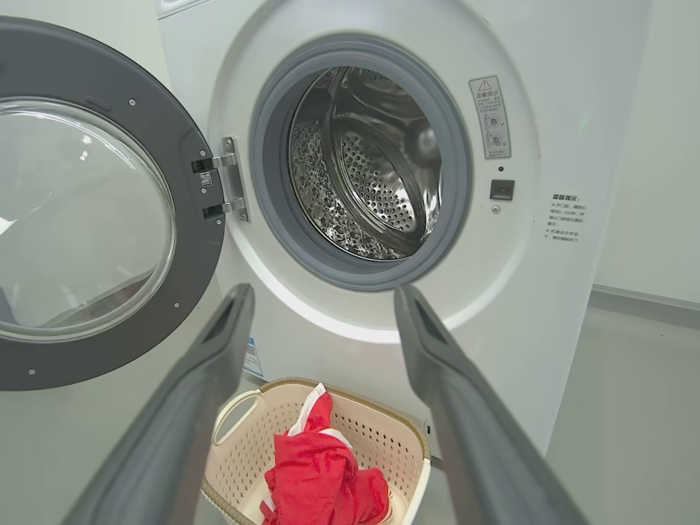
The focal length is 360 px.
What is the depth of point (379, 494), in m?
0.50
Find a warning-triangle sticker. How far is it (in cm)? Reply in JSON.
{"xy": [490, 117], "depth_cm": 34.2}
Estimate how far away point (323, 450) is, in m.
0.47
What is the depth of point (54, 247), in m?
0.40
